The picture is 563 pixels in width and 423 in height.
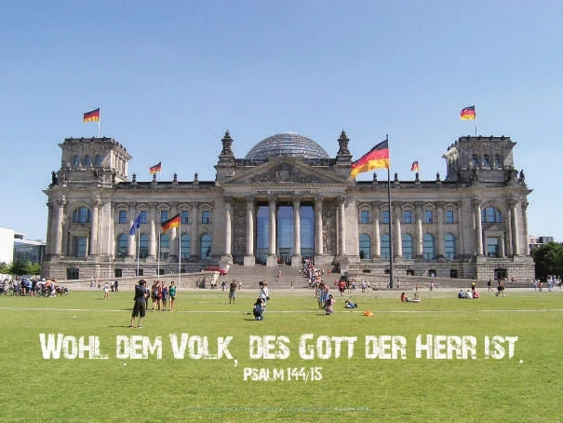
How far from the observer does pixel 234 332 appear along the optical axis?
19938 mm

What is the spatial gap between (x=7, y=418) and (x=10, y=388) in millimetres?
2162

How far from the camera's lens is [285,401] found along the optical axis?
10265mm

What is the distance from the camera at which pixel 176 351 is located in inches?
616

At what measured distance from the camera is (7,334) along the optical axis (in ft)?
62.0

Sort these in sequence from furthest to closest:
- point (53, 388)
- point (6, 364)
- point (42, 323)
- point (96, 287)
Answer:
point (96, 287) > point (42, 323) > point (6, 364) > point (53, 388)

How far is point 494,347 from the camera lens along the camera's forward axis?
53.5 feet

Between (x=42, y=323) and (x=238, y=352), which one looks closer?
(x=238, y=352)

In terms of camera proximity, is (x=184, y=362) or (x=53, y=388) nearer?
(x=53, y=388)

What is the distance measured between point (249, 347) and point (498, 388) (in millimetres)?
7416

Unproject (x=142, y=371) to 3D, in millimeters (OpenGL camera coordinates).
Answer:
(-3302, -3804, -12838)

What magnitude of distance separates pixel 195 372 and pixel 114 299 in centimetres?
3232

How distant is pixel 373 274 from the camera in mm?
74924

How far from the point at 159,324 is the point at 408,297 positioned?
2566cm

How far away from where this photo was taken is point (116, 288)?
2421 inches

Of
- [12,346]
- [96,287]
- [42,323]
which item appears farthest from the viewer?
[96,287]

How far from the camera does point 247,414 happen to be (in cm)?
940

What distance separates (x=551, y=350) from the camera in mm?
15570

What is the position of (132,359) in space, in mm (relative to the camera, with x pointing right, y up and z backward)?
(-4017, -3982, -14542)

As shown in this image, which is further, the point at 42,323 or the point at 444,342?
the point at 42,323

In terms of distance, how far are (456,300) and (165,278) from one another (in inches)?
1625

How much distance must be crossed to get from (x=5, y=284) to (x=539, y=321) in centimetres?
5068

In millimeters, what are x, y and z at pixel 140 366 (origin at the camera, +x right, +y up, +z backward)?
(-3501, -3864, -13432)
